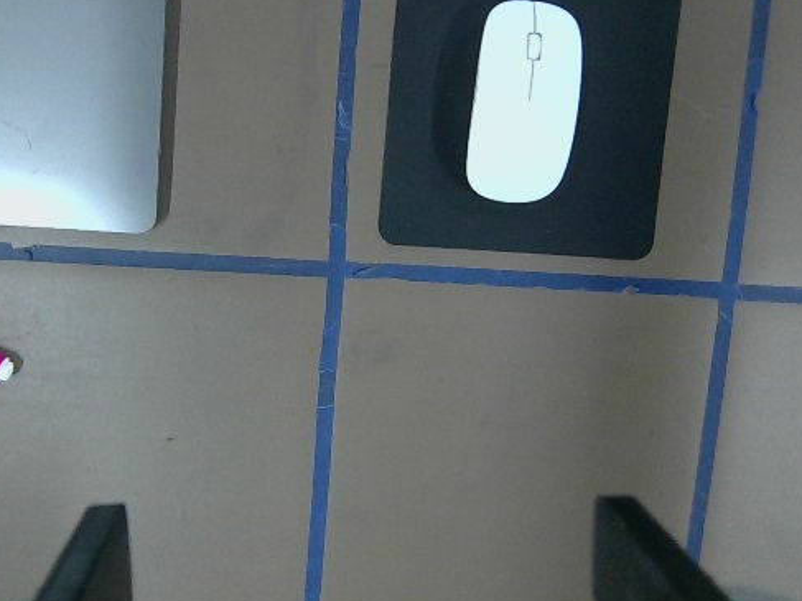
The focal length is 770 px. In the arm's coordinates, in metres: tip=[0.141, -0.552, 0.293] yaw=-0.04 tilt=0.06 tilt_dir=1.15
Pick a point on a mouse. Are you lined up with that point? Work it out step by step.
Mouse: pixel (529, 69)
Going straight down, the gripper lands at: (310, 312)
Error right in the image ≈ 0.123 m
Error up in the image ≈ 0.135 m
Image right, in the arm's axes = (cos(yaw), sin(yaw)) = (cos(-0.04), sin(-0.04)) = (0.999, -0.040)
Image up, in the arm's axes = (-sin(yaw), cos(yaw)) = (0.040, 0.999)
Move = error right × image right + error up × image up = 0.123 × (0.999, -0.040) + 0.135 × (0.040, 0.999) = (0.128, 0.130) m
New position = tip + move = (0.141, -0.552) + (0.128, 0.130) = (0.269, -0.422) m
Distance to move = √(0.128² + 0.130²) = 0.182 m
Lined up (within 0.02 m)? 0.182 ≥ 0.02, so no
